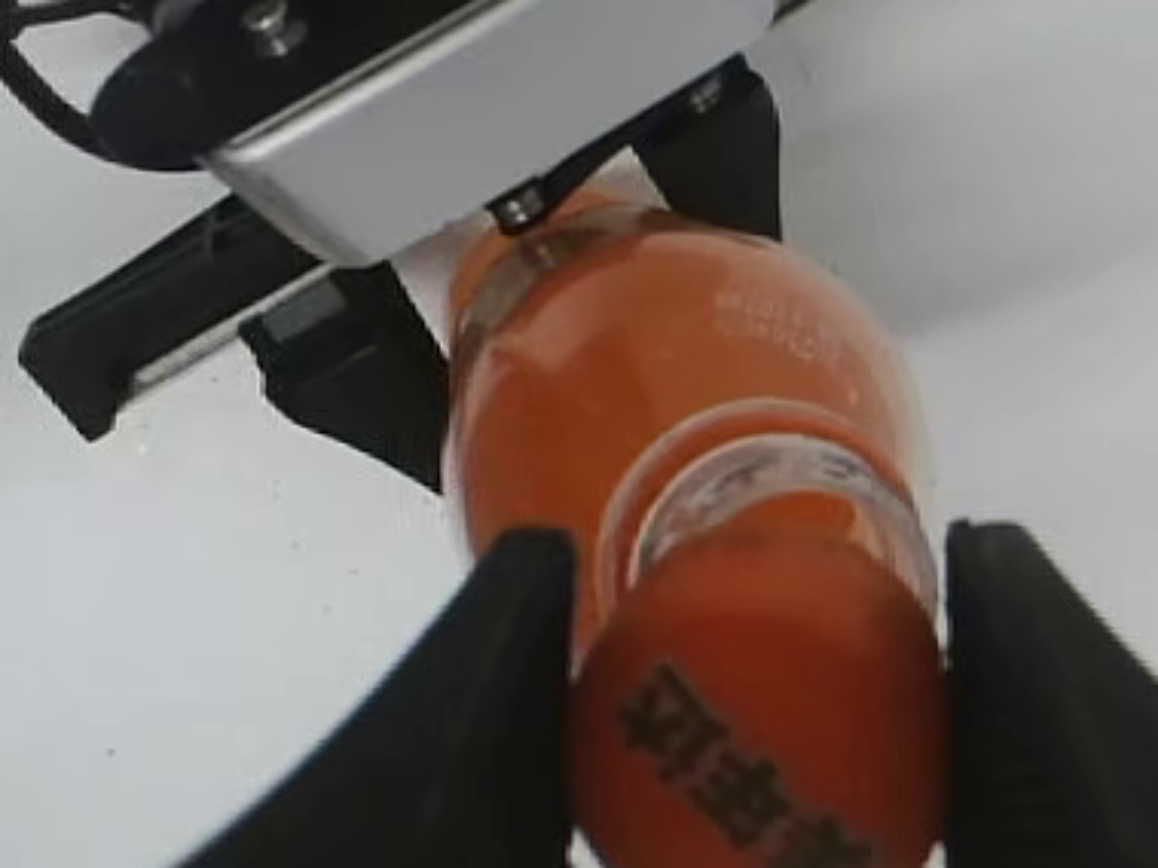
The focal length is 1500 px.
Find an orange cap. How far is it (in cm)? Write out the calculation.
Pixel: (762, 704)
Edge pixels: (572, 741), (945, 741)
Size in pixels = 945 − 572 = 373 px
Physical size ≈ 2.6 cm
Distance = focal length × physical size / size in pixels = 1500 × 2.6 / 373 = 10.5 cm
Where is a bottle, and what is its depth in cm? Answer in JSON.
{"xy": [682, 398], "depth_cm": 14.6}
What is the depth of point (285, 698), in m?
0.36
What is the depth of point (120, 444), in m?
0.35
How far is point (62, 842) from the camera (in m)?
0.36
